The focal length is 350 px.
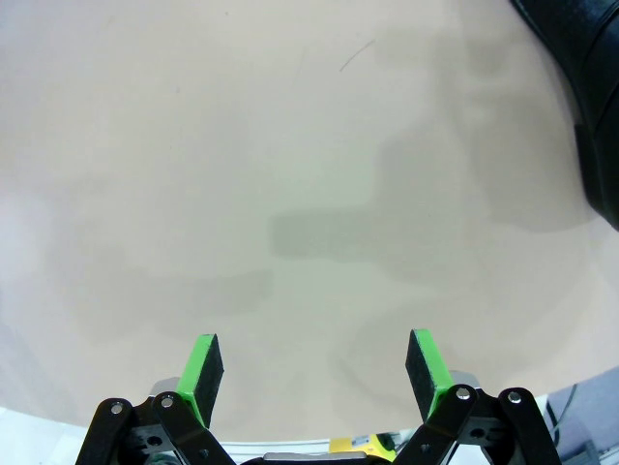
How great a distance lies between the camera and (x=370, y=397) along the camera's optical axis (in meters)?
0.285

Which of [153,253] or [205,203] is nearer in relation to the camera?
[205,203]

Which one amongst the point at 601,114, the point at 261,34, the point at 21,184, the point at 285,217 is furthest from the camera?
the point at 21,184

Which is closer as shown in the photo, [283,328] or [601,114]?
[601,114]

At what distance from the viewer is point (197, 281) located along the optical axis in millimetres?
261

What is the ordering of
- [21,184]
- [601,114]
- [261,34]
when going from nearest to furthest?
1. [601,114]
2. [261,34]
3. [21,184]

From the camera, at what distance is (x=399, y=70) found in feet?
0.615

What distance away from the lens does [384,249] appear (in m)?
0.231

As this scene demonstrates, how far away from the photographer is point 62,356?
0.334 meters

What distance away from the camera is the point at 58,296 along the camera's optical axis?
295 mm

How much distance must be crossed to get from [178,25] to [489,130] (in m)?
0.211

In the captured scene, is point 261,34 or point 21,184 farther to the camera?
point 21,184

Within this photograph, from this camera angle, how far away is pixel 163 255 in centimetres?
25.6

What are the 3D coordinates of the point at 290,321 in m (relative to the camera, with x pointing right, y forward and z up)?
(-0.014, 0.263, -0.062)

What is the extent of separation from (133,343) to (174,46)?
0.262m

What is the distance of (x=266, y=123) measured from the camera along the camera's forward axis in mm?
210

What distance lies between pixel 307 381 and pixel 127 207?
0.205 meters

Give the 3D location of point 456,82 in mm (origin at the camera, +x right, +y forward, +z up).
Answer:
(88, 185, 94)

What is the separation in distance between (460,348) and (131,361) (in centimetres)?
31.0

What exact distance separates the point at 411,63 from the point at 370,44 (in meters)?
0.027

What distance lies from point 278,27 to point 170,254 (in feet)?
0.584

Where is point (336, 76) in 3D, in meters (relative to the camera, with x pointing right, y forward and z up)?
(0.016, 0.194, 0.097)

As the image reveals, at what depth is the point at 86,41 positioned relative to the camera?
19.7cm
